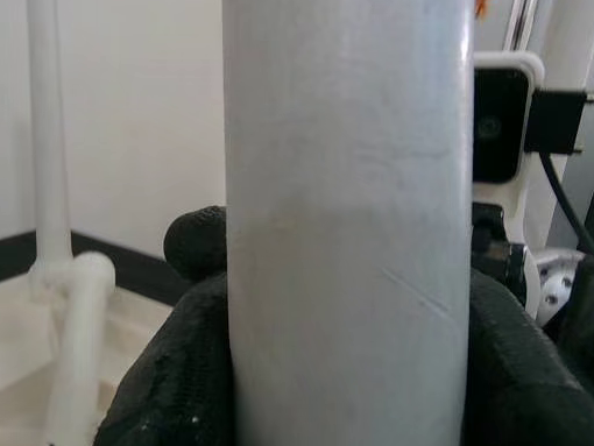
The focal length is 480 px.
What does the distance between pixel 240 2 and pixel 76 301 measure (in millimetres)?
487

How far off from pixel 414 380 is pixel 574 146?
0.153m

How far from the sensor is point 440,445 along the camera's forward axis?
60 millimetres

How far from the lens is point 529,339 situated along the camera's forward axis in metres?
0.063

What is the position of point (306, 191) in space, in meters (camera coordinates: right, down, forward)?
(0.001, -0.004, 0.057)

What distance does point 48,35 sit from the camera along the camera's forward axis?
50.5 centimetres

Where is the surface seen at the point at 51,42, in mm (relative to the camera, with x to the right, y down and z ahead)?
(-262, -193, 508)

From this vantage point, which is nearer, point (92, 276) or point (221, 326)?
point (221, 326)

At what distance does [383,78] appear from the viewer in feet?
0.186

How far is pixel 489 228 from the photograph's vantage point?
17.9 cm

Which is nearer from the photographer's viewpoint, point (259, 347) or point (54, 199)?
point (259, 347)

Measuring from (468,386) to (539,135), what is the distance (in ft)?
0.465

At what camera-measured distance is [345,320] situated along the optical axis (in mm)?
57

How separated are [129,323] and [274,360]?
49.9 cm

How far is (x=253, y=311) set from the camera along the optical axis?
62mm

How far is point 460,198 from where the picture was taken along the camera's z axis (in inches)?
2.39

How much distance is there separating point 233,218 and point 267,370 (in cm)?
2.0

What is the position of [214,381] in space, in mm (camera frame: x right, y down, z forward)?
(-11, 21, 61)

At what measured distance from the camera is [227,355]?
6.7 centimetres

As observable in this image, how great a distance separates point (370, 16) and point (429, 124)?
1.5 centimetres
